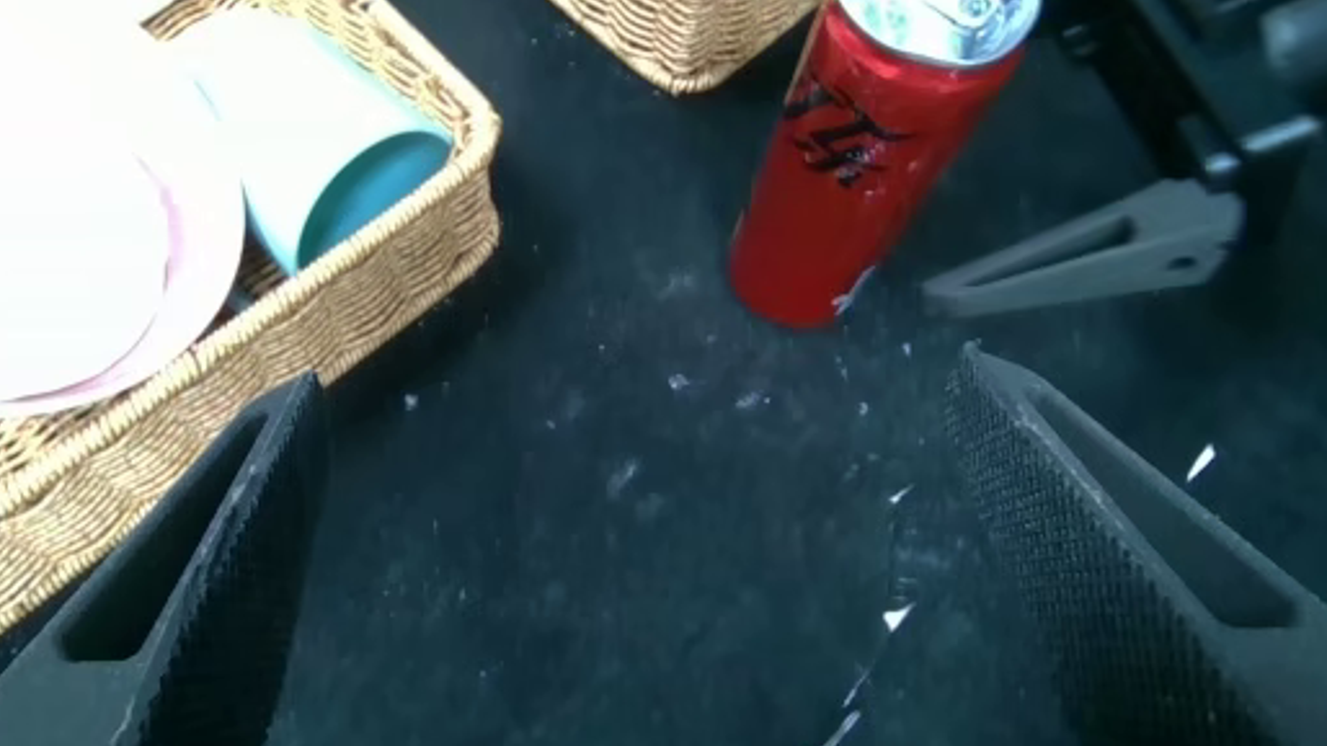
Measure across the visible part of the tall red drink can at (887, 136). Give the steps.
Physical size: about 5.5 cm
Edges: (791, 86), (946, 167)
Apparent size = sqrt((946 - 791)^2 + (167 - 86)^2) = 175 px
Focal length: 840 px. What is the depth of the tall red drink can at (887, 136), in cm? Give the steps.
Depth = focal length * physical size / apparent size = 840 * 5.5 / 175 = 26.4 cm
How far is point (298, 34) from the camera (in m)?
0.308
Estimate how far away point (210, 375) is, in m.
0.275
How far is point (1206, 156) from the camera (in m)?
0.225
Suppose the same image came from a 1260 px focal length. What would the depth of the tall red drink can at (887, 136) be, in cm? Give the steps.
Depth = focal length * physical size / apparent size = 1260 * 5.5 / 175 = 39.6 cm
